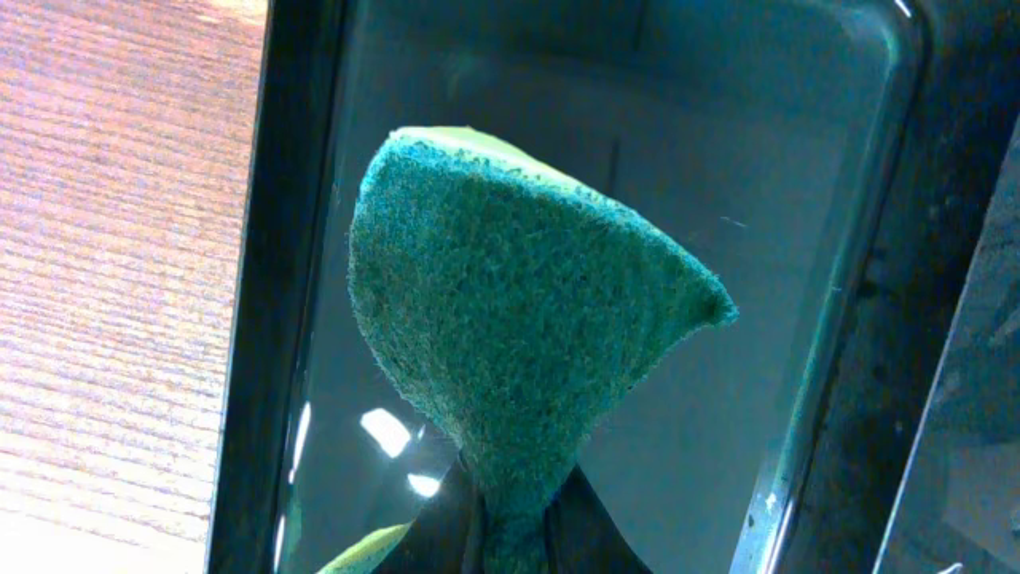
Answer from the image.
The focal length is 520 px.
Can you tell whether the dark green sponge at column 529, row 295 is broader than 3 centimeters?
yes
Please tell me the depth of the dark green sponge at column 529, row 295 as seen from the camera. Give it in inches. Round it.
Estimated at 3 inches.
